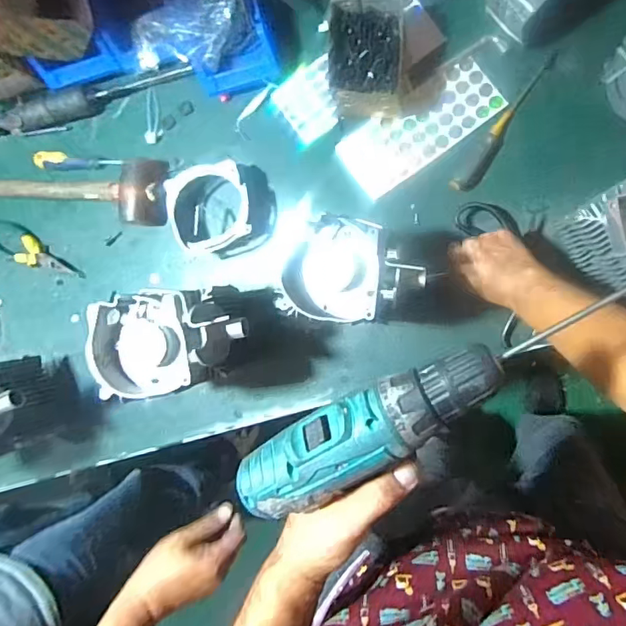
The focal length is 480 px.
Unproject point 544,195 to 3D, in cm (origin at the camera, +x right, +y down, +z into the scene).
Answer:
(34.5, -17.5, 65.1)

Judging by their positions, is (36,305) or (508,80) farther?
(36,305)

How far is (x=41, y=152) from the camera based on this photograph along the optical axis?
821 mm

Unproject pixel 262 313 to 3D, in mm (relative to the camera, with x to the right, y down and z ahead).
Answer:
(-65, -3, 732)

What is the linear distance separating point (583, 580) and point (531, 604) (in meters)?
0.032

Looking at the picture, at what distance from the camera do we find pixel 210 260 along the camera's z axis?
760 millimetres

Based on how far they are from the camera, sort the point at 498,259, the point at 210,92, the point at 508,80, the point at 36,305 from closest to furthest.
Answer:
the point at 498,259
the point at 508,80
the point at 210,92
the point at 36,305

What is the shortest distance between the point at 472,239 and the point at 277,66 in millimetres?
396

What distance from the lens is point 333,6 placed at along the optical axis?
620mm

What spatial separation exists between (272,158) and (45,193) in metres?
0.366

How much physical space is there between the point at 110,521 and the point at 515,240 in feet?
2.598

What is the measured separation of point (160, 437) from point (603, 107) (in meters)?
0.841

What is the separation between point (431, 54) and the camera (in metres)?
0.680

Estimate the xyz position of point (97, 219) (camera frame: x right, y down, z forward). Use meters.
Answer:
(-0.331, -0.155, 0.826)

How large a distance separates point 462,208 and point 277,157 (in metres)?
0.300

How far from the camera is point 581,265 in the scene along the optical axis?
608 mm

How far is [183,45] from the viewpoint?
702mm

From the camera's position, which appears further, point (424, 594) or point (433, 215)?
point (433, 215)

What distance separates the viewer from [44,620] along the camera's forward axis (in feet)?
2.271

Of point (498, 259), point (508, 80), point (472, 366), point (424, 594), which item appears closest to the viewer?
point (472, 366)

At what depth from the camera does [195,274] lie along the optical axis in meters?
0.760

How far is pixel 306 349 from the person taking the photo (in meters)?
0.748

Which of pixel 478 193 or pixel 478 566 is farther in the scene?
pixel 478 193
